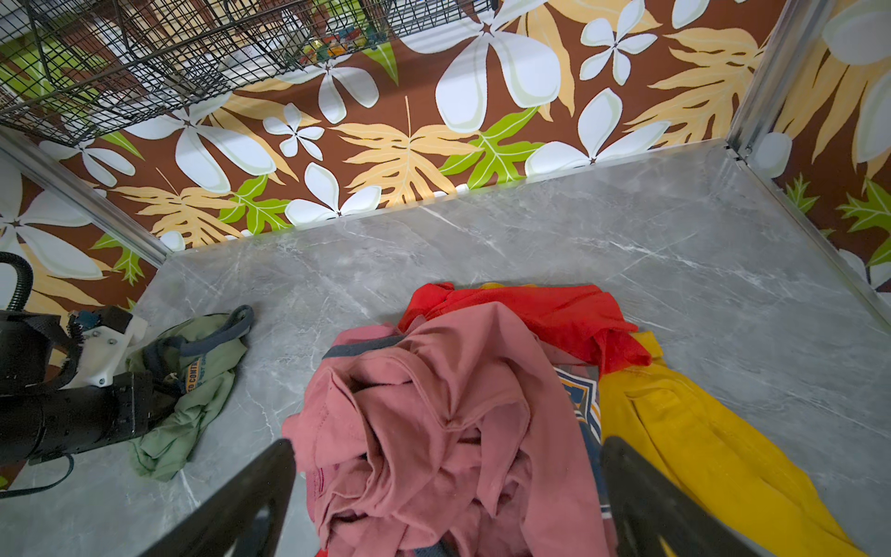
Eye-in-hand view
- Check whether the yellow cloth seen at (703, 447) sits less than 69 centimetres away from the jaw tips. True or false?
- True
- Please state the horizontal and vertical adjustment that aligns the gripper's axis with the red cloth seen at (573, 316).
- 13.0 centimetres to the right, then 8.3 centimetres down
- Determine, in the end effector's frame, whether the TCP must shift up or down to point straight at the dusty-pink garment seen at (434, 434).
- Down
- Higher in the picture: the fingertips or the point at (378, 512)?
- The fingertips
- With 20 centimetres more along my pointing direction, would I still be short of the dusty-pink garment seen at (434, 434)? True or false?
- False
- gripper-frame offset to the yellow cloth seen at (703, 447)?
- 21.5 centimetres to the right, then 14.5 centimetres down, then 10.6 centimetres forward
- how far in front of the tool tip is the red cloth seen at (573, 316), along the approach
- Approx. 19.5 centimetres
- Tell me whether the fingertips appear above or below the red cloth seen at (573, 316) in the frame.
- Below
